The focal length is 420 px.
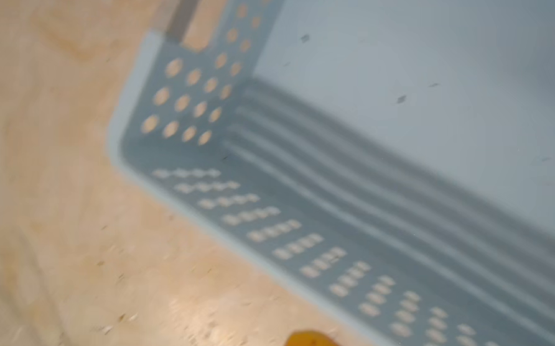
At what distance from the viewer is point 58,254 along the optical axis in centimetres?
33.4

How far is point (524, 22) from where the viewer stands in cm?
20.9

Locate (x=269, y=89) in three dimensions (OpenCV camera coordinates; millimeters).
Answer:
(-4, -51, 268)

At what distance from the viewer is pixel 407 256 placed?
23.5 centimetres

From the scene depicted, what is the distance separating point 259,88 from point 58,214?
179 millimetres

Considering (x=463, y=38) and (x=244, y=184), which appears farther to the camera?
(x=244, y=184)

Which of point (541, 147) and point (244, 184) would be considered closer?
point (541, 147)

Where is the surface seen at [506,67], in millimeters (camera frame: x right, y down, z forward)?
(126, -54, 213)

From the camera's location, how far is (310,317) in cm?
26.0

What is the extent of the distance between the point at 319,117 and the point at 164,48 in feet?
0.320

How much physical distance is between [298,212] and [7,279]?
0.239m

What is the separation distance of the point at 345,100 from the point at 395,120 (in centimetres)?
3.3

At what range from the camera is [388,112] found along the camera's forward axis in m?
0.238

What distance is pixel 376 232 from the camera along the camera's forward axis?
242 millimetres

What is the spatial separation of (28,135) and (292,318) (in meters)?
0.243

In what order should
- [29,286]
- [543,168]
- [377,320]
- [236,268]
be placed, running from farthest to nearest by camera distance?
1. [29,286]
2. [236,268]
3. [543,168]
4. [377,320]

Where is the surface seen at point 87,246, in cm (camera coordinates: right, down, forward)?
(-13.2, 4.7, 32.4)

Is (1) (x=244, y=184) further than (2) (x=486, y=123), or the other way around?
(1) (x=244, y=184)

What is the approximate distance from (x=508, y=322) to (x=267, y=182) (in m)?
0.154

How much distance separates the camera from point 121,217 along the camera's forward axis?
1.029 ft

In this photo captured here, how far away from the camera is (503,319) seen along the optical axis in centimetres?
21.5

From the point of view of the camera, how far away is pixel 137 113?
211 millimetres

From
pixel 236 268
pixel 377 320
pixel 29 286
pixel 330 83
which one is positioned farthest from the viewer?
pixel 29 286
